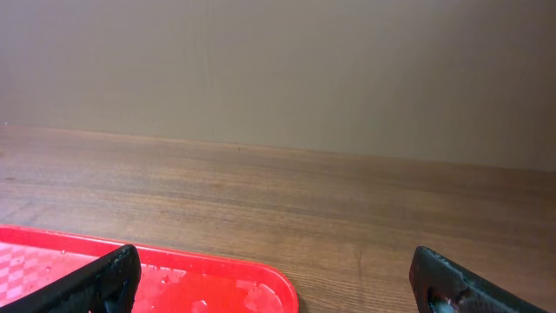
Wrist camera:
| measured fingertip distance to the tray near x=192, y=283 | 24.3 cm |
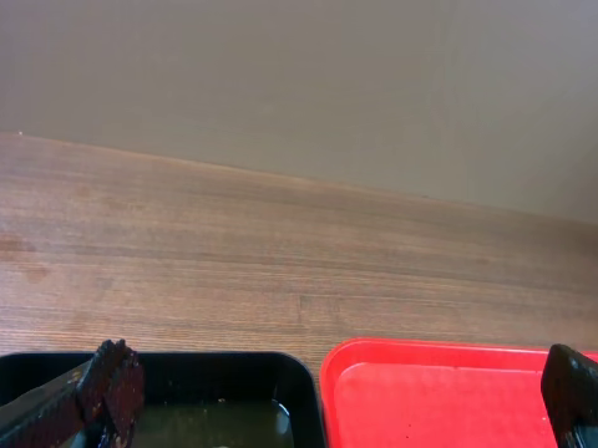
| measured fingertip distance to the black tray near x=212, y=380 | 19.4 cm |
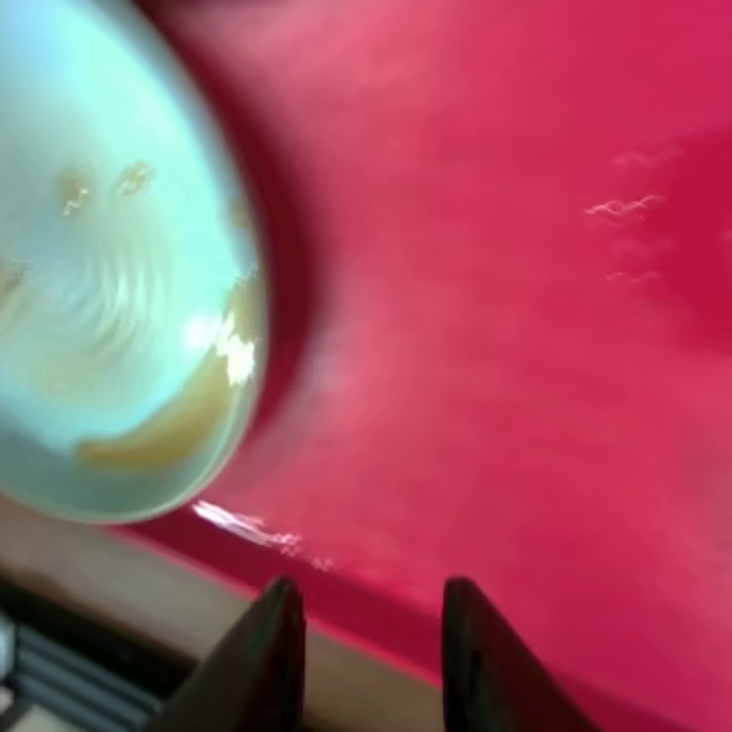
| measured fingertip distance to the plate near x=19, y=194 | 19.2 cm |
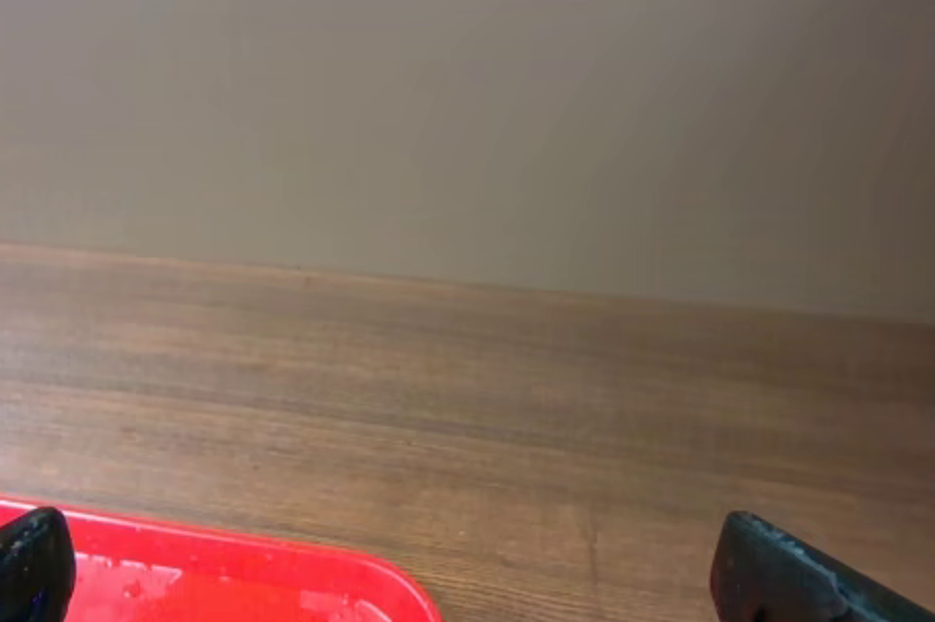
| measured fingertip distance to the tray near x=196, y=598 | 24.3 cm |
